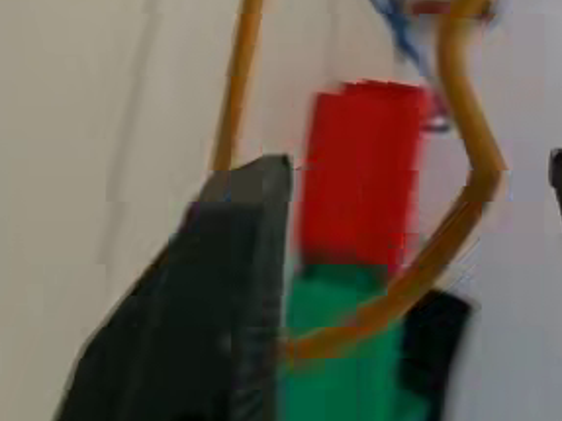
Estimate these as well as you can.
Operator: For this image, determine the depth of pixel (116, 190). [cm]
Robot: 34.4
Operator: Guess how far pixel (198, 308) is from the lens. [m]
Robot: 0.069
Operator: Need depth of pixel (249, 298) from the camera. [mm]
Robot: 70
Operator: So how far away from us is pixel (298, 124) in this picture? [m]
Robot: 0.533
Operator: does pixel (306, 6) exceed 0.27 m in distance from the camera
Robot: Yep.
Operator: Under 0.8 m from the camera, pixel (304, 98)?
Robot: Yep.
